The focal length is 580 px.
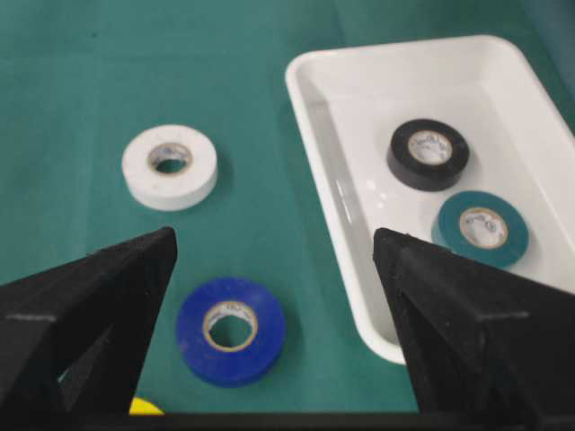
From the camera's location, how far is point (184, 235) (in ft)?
1.498

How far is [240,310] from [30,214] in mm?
189

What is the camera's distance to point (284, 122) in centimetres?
52.7

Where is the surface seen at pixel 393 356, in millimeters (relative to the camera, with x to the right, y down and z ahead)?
(69, 85, 368)

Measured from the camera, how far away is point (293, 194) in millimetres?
484

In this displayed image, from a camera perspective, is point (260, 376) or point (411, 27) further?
point (411, 27)

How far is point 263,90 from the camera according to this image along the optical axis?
548 millimetres

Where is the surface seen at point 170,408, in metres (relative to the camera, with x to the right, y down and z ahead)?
(-0.075, 0.122, 0.384)

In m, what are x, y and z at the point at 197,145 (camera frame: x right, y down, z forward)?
(-0.073, -0.065, 0.485)

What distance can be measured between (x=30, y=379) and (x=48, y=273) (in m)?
0.033

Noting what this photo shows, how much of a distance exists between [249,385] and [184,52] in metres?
0.337

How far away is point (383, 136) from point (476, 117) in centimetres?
9.5

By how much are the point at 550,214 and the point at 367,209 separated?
0.154m

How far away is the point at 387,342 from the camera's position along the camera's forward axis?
374 millimetres

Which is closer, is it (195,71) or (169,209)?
(169,209)

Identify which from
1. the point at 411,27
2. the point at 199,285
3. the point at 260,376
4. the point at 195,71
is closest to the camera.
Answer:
the point at 260,376

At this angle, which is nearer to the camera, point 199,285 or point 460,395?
point 460,395

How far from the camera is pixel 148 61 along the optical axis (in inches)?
22.10

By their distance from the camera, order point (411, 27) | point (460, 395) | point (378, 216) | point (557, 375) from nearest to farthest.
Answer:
point (557, 375)
point (460, 395)
point (378, 216)
point (411, 27)

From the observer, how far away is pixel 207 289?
413 millimetres

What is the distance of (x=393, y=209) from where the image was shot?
478mm

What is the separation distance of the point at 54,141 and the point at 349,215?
10.27 inches

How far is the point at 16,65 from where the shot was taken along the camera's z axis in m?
0.549
